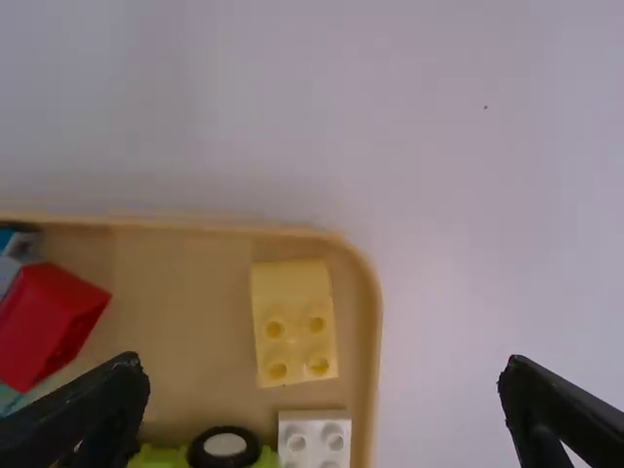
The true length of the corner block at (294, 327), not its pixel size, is 4.9 cm.
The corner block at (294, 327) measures 3.2 cm across.
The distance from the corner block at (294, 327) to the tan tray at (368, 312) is 3.7 cm.
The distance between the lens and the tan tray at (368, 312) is 17.2 cm.
